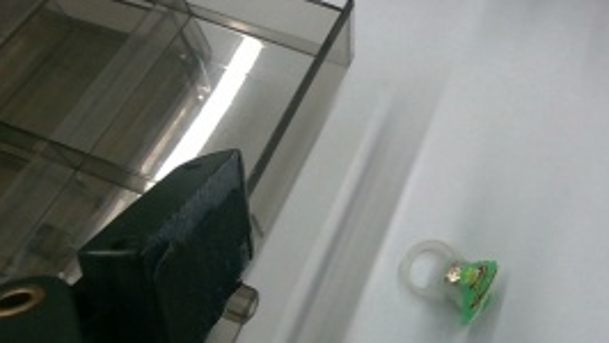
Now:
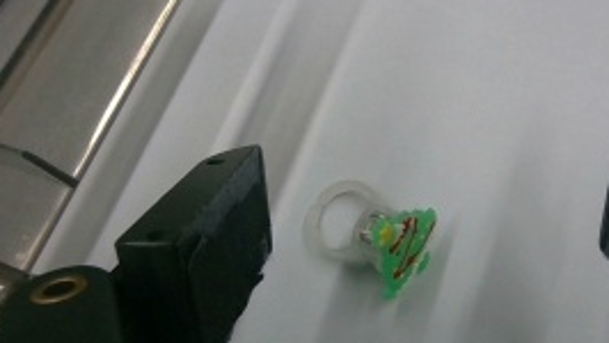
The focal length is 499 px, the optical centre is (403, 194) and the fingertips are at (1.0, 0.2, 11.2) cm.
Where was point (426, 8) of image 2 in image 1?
[482, 116]
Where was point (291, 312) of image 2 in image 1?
[390, 334]
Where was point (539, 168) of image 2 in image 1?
[568, 234]
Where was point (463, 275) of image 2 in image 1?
[516, 310]
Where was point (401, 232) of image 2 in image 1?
[477, 275]
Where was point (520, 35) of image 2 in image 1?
[552, 136]
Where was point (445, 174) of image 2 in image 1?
[501, 237]
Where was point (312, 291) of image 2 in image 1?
[404, 319]
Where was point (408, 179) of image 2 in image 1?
[474, 240]
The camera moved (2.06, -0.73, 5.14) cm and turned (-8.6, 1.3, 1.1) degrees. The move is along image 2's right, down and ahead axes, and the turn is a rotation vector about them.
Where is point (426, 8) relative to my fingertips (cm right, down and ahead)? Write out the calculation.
Match in image 1: (482, 116)
Lens distortion: small
With the camera's turn undone = (482, 116) rotated by (8.6, -1.3, -1.1) degrees = (471, 36)
Disparity in x = 471 - 426 = 45 px
Pixels from centre = 471 - 403 = 68 px
Depth = (focal length × move right - pixels from centre × move ahead) / disparity = (499 × 2.06 - 68 × 5.14) / 45 = (1027.94 - 349.52) / 45 = 678.42 / 45 = 15.1 cm
Right of the camera = (x - centre x) × depth / focal length = (426 - 403) × 15.1 / 499 = 0.7 cm
Down from the camera = (y - centre y) × depth / focal length = (8 - 194) × 15.1 / 499 = -5.6 cm
From the fingertips = (right, down, depth) - fingertips = (0.7, -5.6, 15.1) - (1.0, 0.2, 11.2) = (-0.3, -5.8, 3.9) cm
Between the fingers? no
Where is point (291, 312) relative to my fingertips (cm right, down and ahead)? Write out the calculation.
Match in image 1: (390, 334)
Lens distortion: small
With the camera's turn undone = (390, 334) rotated by (8.6, -1.3, -1.1) degrees = (381, 256)
Disparity in x = 381 - 291 = 90 px
Pixels from centre = 381 - 403 = -22 px
Depth = (focal length × move right - pixels from centre × move ahead) / disparity = (499 × 2.06 - (-22) × 5.14) / 90 = (1027.94 - (-113.08)) / 90 = 1141.02 / 90 = 12.7 cm
Right of the camera = (x - centre x) × depth / focal length = (291 - 403) × 12.7 / 499 = -2.9 cm
Down from the camera = (y - centre y) × depth / focal length = (312 - 194) × 12.7 / 499 = 3.0 cm
From the fingertips = (right, down, depth) - fingertips = (-2.9, 3.0, 12.7) - (1.0, 0.2, 11.2) = (-3.9, 2.8, 1.5) cm
Between the fingers? no
